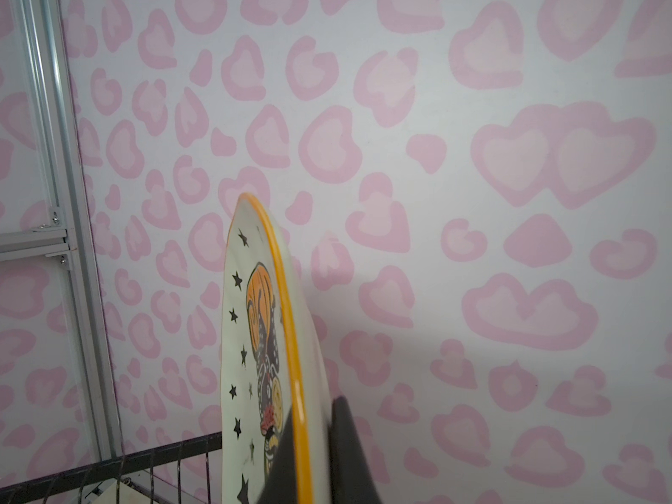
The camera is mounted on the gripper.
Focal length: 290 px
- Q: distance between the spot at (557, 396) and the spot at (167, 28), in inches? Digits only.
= 22.0
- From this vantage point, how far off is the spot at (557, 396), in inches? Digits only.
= 10.9
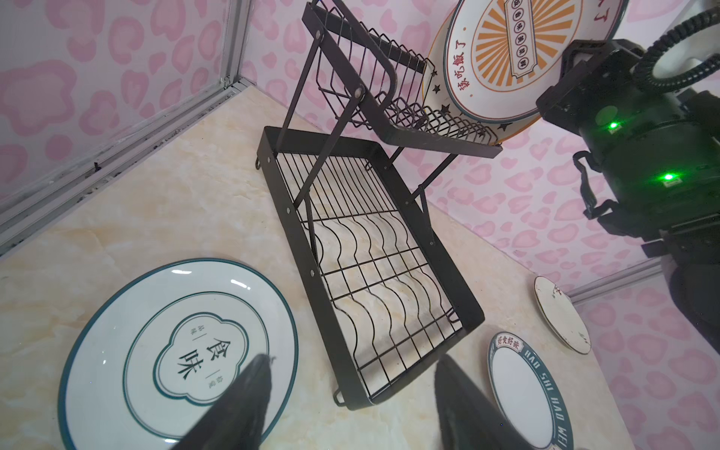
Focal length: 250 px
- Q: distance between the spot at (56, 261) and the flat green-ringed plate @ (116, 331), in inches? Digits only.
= 3.9
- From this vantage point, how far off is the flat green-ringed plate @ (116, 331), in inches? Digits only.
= 9.4
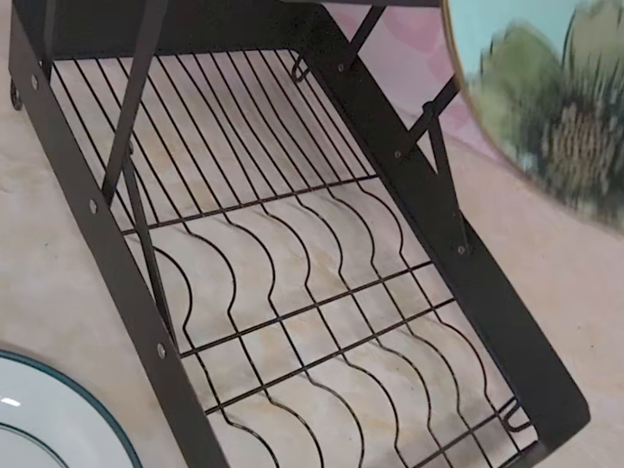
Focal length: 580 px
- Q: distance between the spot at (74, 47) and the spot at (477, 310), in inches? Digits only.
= 14.4
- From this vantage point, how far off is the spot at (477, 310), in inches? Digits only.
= 19.2
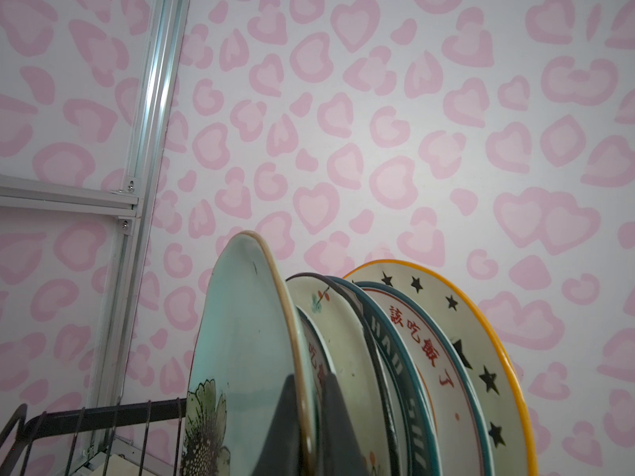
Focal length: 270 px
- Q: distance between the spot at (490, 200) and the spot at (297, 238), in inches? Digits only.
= 10.9
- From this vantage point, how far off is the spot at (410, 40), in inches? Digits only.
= 15.5
